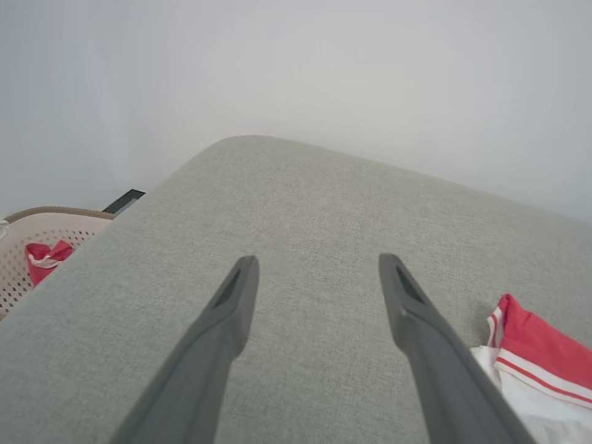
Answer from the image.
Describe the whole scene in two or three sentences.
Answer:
Two dark gripper fingers reach over a mostly bare grey surface with a pale wall behind it. A red and white piece of fabric lies at the right edge. On the left, a light perforated basket holds something red.
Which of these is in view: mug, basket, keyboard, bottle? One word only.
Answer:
Basket
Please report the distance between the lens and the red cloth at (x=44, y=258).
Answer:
Approximately 0.581 metres
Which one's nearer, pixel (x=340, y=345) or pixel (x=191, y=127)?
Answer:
Pixel (x=340, y=345)
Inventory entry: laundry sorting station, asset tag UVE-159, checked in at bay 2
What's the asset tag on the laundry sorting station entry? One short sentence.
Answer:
The asset tag is UVE-159.
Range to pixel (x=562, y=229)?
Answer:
Approximately 0.358 metres
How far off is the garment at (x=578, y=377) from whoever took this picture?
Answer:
Approximately 0.200 metres
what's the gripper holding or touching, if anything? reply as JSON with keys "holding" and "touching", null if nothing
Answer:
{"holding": null, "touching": null}
